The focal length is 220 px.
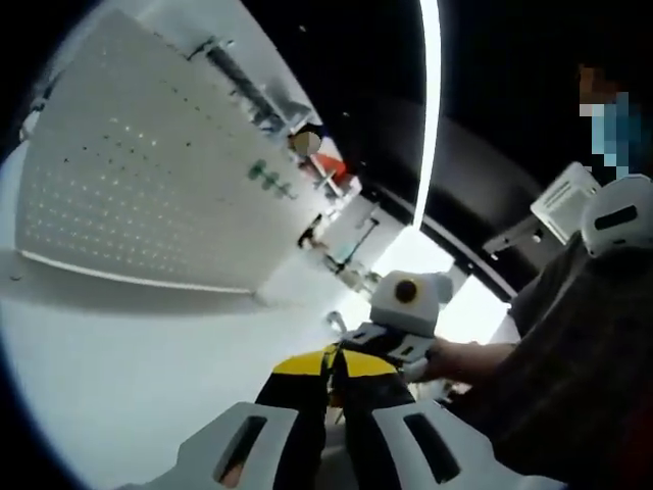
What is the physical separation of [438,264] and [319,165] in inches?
145.73

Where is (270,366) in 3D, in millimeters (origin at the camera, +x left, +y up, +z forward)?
(130, -258, 417)

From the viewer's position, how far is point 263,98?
2.049 m

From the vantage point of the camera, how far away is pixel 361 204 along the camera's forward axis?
5.497 m

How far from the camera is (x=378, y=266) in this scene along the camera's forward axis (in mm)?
5256

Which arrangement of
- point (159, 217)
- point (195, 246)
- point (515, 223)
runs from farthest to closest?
1. point (515, 223)
2. point (195, 246)
3. point (159, 217)

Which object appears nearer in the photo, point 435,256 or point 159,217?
point 159,217

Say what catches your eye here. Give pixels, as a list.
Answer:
- pegboard (143, 174)
- white tabletop (122, 378)

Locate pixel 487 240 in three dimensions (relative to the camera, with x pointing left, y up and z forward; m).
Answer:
(-3.176, 0.194, 3.541)

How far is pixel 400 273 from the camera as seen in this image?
0.215m

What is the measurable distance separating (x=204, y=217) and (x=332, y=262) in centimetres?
204.8

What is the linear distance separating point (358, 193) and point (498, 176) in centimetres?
387.0

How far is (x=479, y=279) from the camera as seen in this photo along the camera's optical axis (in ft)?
14.630

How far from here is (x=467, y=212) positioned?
3.307 metres

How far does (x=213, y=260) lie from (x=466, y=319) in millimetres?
5442

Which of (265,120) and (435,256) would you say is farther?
(435,256)

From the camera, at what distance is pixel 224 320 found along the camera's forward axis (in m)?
0.448

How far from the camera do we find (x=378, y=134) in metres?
3.071
